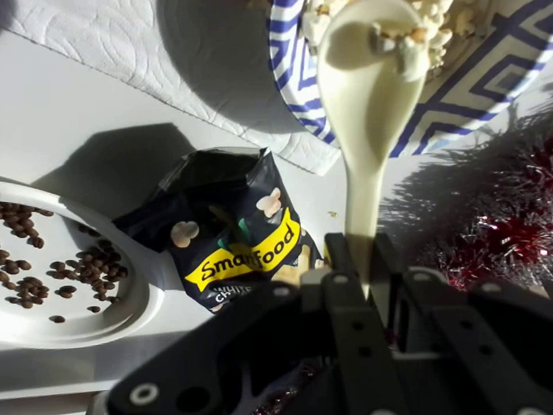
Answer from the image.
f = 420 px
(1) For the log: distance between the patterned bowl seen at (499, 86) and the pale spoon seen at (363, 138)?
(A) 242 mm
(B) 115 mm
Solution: (B) 115 mm
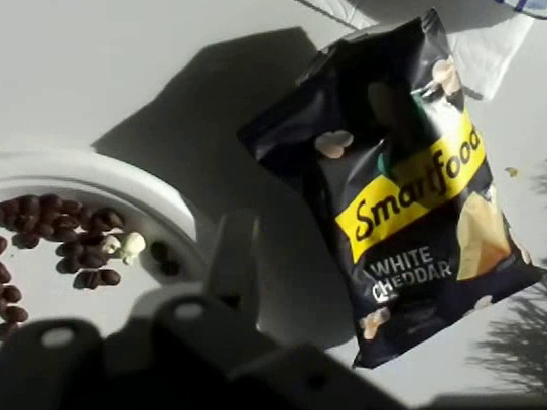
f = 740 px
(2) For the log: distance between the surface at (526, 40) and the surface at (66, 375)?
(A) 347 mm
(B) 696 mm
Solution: (A) 347 mm
